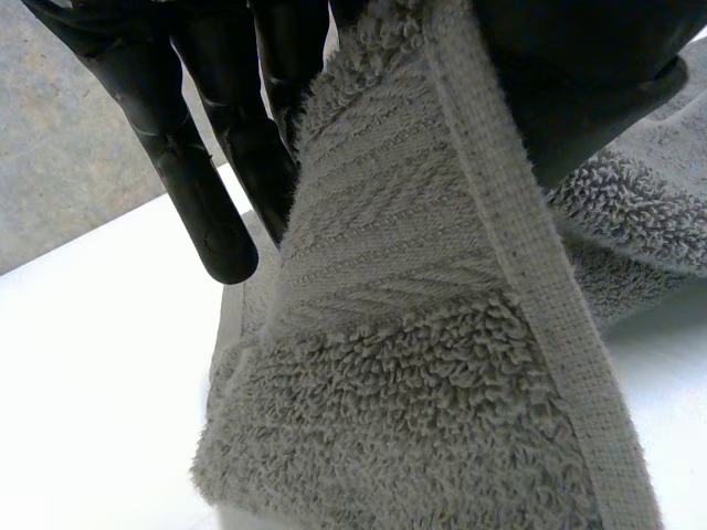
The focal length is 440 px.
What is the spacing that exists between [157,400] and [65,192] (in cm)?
38.4

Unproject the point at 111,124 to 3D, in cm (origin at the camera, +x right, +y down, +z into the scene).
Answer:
(-31.6, -18.8, 55.9)

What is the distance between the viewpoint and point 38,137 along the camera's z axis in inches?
20.78

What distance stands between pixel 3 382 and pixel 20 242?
0.843 ft

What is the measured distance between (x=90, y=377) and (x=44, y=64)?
1.287ft

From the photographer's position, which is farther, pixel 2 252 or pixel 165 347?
pixel 2 252

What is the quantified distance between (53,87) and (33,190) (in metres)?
0.13

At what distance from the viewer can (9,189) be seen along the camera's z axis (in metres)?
0.53

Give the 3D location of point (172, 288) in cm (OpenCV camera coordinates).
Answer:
(-18.0, 2.0, 42.8)

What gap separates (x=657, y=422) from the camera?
0.709 ft

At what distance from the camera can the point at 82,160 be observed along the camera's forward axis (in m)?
0.56

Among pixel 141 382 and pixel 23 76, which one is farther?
pixel 23 76

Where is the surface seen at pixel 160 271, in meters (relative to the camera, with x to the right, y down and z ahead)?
(-0.207, 0.003, 0.461)

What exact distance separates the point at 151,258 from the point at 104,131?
20.7 centimetres

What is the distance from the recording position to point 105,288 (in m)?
0.46

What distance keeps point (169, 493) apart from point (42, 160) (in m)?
0.48

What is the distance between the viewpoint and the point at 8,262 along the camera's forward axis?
1.820ft

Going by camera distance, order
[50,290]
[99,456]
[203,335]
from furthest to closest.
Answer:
1. [50,290]
2. [203,335]
3. [99,456]

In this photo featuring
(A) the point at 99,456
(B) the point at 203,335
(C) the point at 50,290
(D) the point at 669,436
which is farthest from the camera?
(C) the point at 50,290

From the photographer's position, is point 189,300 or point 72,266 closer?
point 189,300

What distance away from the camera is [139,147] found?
0.58m

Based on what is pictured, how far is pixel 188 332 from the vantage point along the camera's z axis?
1.218ft

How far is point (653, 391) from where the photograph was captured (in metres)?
0.23
